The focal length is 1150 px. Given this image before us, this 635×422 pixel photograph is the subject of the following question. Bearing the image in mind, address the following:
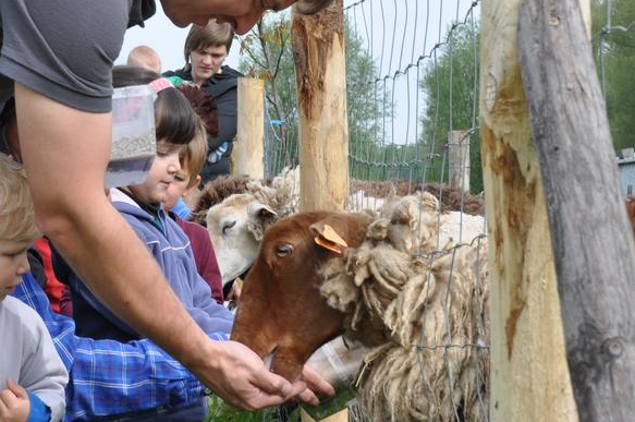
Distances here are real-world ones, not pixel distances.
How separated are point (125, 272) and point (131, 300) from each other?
0.07 metres

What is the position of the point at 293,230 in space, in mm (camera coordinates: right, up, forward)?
(-75, -60, 3507)

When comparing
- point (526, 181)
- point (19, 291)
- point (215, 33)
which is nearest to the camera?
point (526, 181)

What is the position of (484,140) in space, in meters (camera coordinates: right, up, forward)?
(0.27, 0.12, 1.96)

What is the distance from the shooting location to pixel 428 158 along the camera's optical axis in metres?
3.19

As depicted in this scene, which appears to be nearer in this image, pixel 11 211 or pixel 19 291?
pixel 11 211

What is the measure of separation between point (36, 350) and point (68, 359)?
368 millimetres

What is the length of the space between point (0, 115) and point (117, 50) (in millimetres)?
866

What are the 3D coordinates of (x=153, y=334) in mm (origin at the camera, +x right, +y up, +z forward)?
(-326, -244, 2261)

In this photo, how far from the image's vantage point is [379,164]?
12.8 ft

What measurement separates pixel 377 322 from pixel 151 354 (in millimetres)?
779

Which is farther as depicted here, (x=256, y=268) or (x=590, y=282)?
(x=256, y=268)

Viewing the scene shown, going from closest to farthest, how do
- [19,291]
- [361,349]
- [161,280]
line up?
1. [161,280]
2. [19,291]
3. [361,349]

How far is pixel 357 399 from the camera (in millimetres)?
4001

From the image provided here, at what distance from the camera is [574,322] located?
154 centimetres

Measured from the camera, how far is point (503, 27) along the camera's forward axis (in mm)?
1844

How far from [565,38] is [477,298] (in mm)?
1509

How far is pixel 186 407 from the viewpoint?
121 inches

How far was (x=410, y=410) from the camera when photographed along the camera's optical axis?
325cm

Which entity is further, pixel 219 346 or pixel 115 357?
pixel 115 357

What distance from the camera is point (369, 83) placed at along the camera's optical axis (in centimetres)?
449

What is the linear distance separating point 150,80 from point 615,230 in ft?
5.52

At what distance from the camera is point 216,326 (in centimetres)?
352
